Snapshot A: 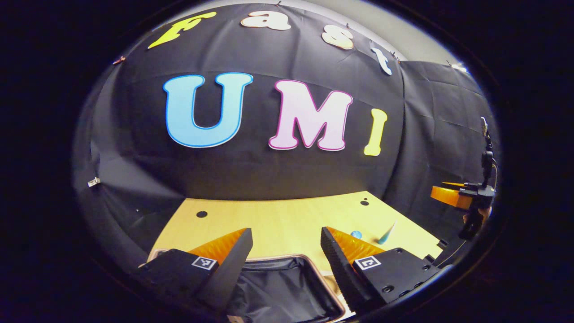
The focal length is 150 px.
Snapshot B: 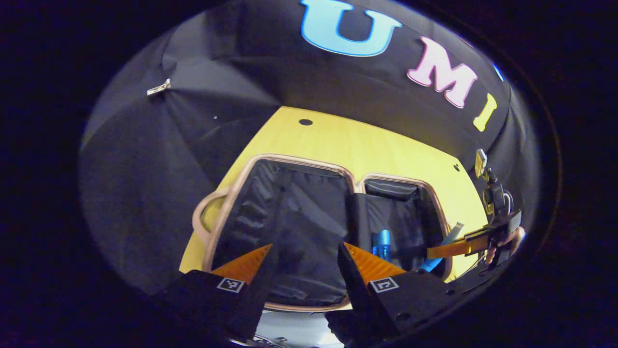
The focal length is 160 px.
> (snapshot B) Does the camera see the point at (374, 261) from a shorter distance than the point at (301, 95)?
yes
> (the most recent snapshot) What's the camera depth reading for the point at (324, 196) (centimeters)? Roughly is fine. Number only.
31
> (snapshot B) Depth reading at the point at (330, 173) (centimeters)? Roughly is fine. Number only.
35
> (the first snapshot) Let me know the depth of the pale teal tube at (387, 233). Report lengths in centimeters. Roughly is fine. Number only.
40
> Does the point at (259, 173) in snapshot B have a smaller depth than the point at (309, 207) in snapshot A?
yes
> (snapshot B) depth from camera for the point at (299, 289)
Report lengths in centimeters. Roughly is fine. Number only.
19
